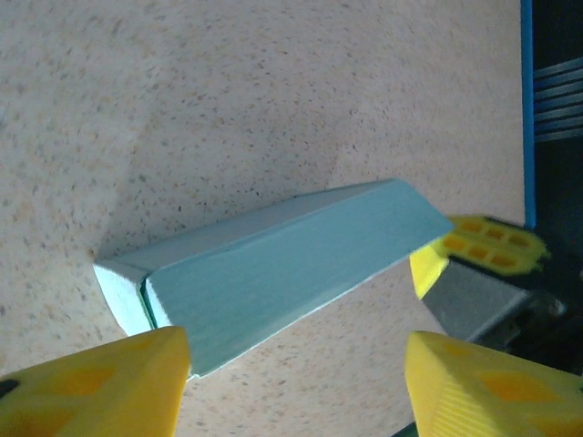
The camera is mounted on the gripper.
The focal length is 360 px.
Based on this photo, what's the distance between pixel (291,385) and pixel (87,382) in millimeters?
about 237 mm
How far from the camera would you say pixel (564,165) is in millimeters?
about 574 mm
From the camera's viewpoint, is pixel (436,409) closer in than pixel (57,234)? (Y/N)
Y
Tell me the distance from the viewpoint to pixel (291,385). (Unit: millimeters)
about 282 mm
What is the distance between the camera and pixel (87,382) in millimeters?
about 71 mm
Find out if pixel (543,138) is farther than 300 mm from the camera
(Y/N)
Y
